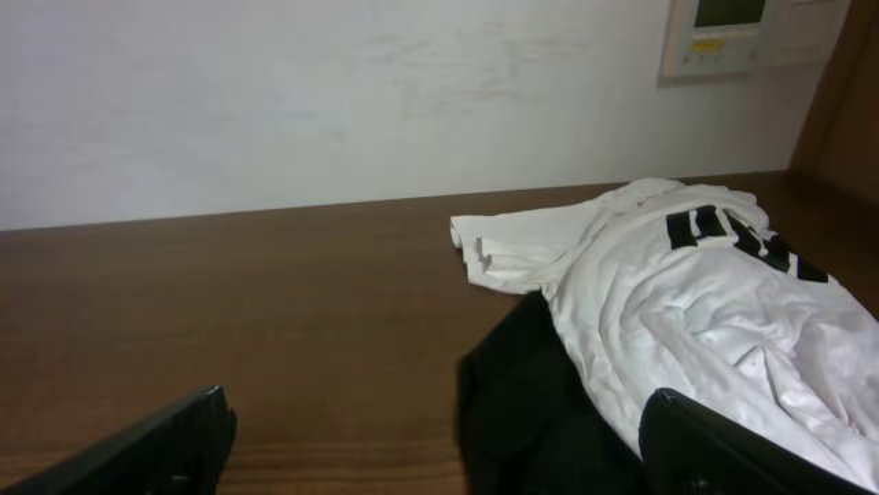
> how far in front of the tool tip is the white T-shirt @ x=694, y=310, along the approach
(in cm)
Roughly 21.0cm
> The white T-shirt @ x=694, y=310: left or right of the hand?
Right
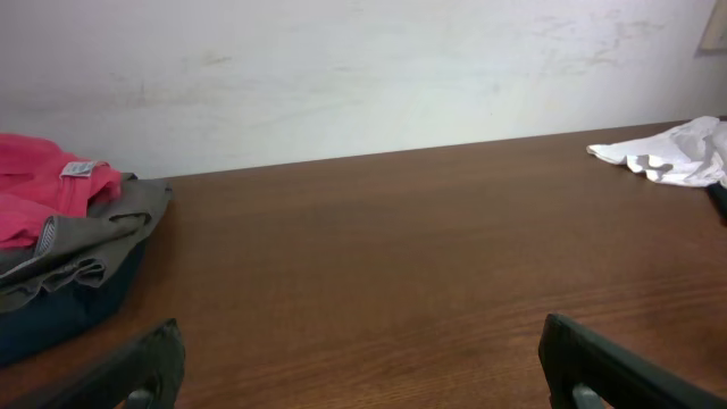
> how far in front of the tool tip is the white care label @ x=80, y=169, along the approach
(in cm)
Roughly 28.0cm
> The white care label @ x=80, y=169: left or right of the hand?
Left
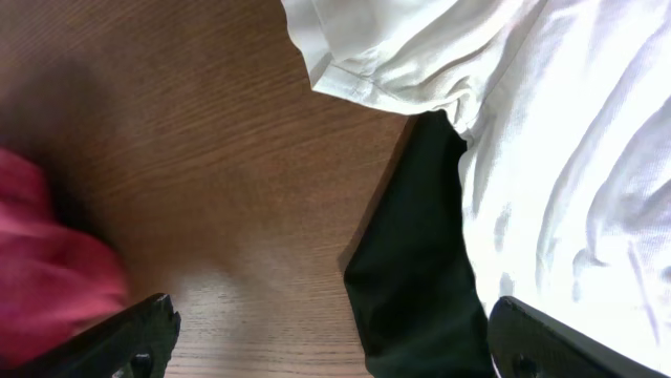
> how far in front of the tool tip is the white T-shirt @ x=543, y=72, along the approach
(in cm)
Roughly 6.2cm
> The white T-shirt @ x=543, y=72: left or right of the hand?
Right
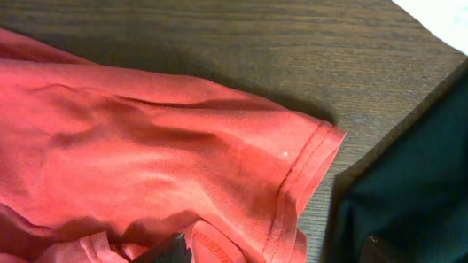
> how far in front of the tool tip is the red T-shirt @ x=141, y=156, along the approach
(in cm)
Roughly 7.7cm
> The red T-shirt @ x=141, y=156: left or right of the hand?
Left
